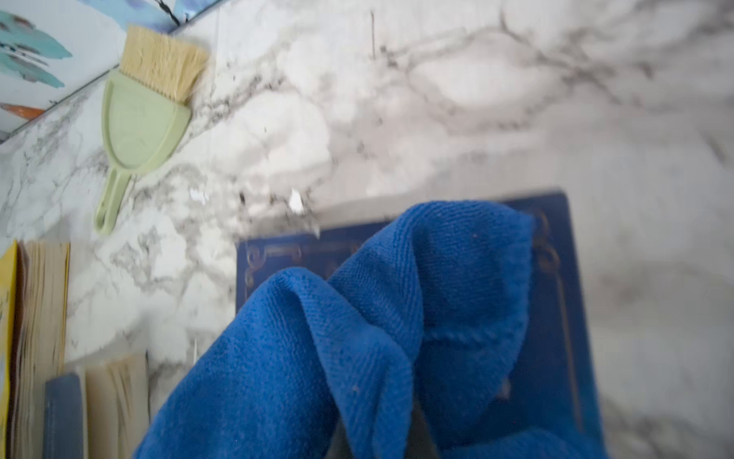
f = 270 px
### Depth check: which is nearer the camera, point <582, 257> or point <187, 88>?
Point <582, 257>

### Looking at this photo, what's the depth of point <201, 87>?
19.7 cm

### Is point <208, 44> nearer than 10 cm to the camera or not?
No

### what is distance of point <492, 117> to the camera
10.7 cm

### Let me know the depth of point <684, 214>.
8.0 cm

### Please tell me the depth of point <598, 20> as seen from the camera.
9.5 cm

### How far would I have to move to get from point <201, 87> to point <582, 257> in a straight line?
24.0 cm

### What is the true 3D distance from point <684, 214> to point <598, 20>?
6.8 cm

